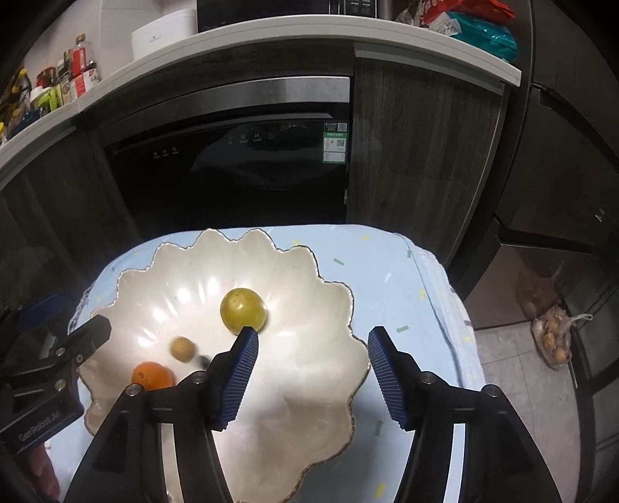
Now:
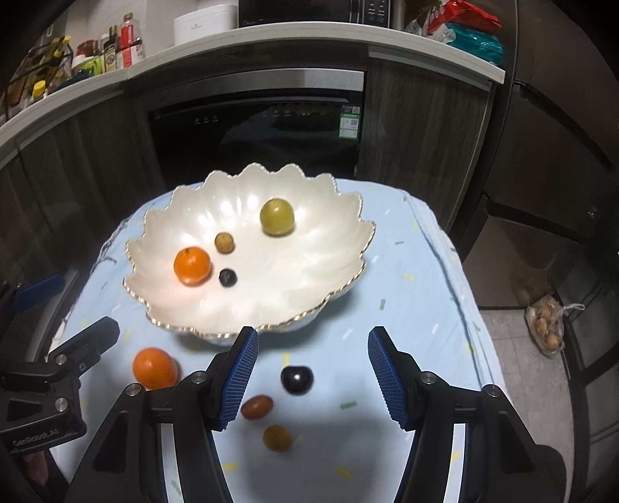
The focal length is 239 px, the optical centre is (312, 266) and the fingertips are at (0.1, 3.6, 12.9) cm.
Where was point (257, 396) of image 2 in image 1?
out of view
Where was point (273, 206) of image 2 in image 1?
[236, 302]
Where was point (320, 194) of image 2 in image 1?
[297, 272]
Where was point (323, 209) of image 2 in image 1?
[303, 295]
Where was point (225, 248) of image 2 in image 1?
[184, 358]
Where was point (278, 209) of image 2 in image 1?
[243, 306]
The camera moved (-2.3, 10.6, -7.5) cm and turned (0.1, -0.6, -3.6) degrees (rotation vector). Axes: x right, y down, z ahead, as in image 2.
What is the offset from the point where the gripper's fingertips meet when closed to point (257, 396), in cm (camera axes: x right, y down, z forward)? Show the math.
Match in image 1: out of view, so can't triangulate
Depth ≈ 17.2 cm
Right of the camera ≈ -4.6 cm
Down from the camera ≈ 10.7 cm
From the fingertips = (right, down, depth) - fingertips = (-4.6, 10.7, 17.2) - (0.1, 3.6, 12.9) = (-4.7, 7.1, 4.3) cm
Between the fingers? no
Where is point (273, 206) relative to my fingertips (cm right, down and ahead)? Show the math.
Match in image 1: (236, 302)
Lens distortion: small
Corrected for the turn = (236, 302) rotated by (-0.1, 0.6, 3.6) degrees = (237, 298)
Parallax in y = 298 - 206 = 92 px
Pixels from centre = 298 - 266 = 32 px
Depth = (focal length · move down - pixels from centre · move ahead) / parallax = (239 · 10.6 - 32 · (-7.5)) / 92 = (2533.4 - (-240)) / 92 = 2773.4 / 92 = 30.1 cm
Right of the camera ≈ -5.1 cm
Down from the camera ≈ -7.9 cm
From the fingertips = (right, down, depth) - fingertips = (-5.1, -7.9, 30.1) - (0.1, 3.6, 12.9) = (-5.2, -11.5, 17.2) cm
Between the fingers? no
